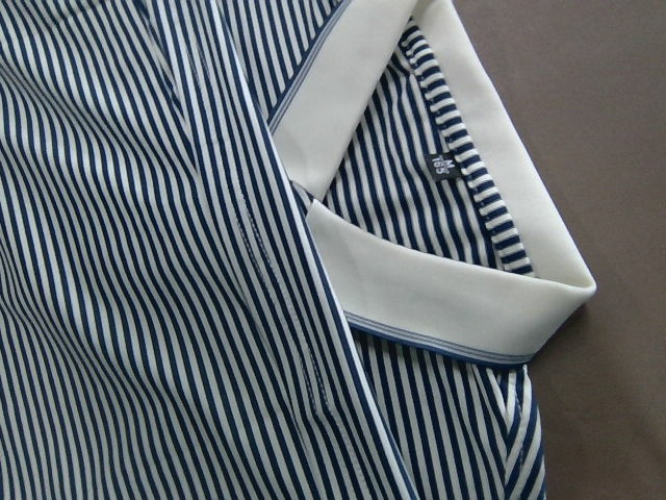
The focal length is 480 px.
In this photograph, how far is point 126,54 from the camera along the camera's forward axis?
0.902ft

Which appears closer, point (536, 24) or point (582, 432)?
point (582, 432)

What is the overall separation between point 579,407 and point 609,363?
0.073 feet

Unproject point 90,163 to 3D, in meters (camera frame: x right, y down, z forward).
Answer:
(-0.135, -0.047, 0.265)

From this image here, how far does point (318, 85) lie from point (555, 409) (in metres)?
0.183

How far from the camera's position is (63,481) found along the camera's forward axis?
24.2 centimetres

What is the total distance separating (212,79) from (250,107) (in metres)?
0.031

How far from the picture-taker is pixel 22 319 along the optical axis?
265 millimetres

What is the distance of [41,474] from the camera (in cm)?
24.6

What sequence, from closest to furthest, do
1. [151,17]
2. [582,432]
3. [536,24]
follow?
[582,432] → [536,24] → [151,17]

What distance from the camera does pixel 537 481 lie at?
7.43 inches

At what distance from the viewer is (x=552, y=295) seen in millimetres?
193

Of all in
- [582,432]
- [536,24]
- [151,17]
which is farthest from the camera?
[151,17]

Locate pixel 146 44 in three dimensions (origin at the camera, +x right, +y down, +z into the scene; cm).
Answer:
(-10.7, -11.6, 27.2)

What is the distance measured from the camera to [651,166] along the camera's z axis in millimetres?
206

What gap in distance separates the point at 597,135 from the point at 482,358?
0.366 feet

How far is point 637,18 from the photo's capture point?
0.218m

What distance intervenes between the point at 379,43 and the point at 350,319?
132 mm

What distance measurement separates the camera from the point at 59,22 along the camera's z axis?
28.7 cm

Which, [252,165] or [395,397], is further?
[252,165]

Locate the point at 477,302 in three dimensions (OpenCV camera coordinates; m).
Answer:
(0.060, 0.023, 0.203)

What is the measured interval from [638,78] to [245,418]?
23.5 cm
